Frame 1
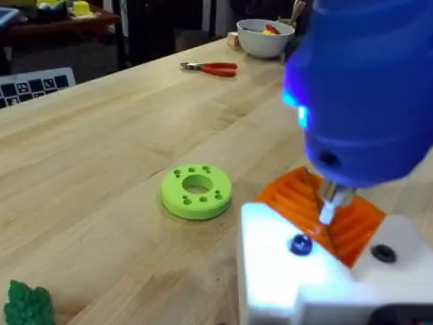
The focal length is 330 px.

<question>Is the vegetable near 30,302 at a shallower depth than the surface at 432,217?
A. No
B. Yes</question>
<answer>B</answer>
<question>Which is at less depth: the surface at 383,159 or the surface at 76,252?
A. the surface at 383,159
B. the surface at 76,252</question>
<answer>A</answer>
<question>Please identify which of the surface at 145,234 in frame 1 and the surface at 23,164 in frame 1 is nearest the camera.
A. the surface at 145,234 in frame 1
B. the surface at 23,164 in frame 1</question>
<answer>A</answer>
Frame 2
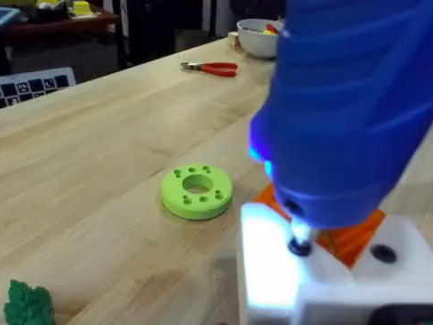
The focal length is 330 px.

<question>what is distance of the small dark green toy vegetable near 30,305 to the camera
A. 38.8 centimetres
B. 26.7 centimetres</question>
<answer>B</answer>
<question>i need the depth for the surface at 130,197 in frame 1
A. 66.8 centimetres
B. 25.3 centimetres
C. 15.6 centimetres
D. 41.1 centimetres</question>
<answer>D</answer>
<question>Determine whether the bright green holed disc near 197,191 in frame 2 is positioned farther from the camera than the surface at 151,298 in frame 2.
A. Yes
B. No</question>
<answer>A</answer>
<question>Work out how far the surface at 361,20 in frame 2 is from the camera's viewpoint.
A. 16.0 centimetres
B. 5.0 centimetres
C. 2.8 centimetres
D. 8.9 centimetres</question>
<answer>D</answer>
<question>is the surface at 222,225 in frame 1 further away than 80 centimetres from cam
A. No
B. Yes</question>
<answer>A</answer>
